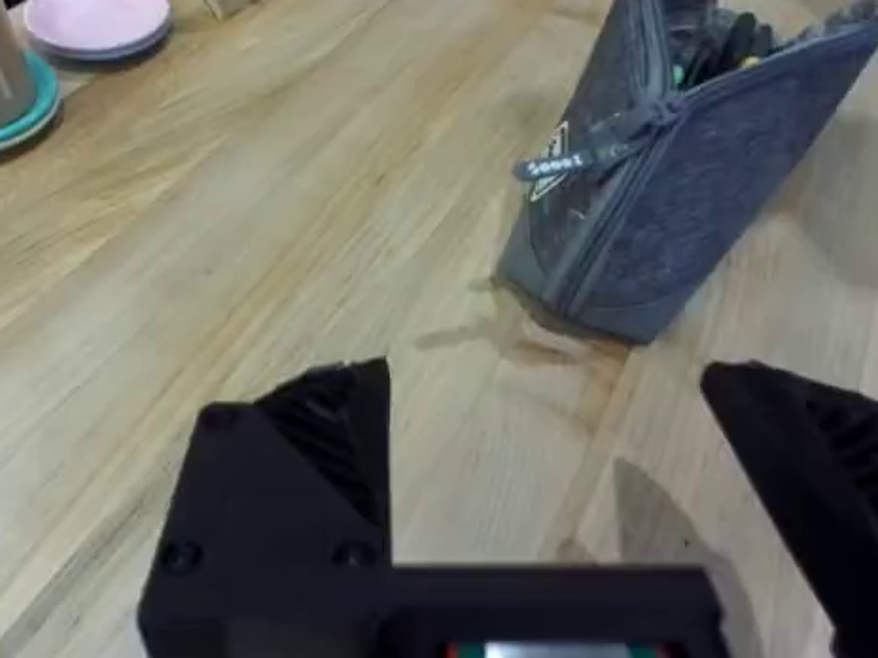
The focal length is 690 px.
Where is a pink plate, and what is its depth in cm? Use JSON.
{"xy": [87, 14], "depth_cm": 39.7}
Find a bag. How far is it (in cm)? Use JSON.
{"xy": [659, 169], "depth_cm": 26.0}
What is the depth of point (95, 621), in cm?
22.1
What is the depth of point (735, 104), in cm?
27.4
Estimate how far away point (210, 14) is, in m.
0.424
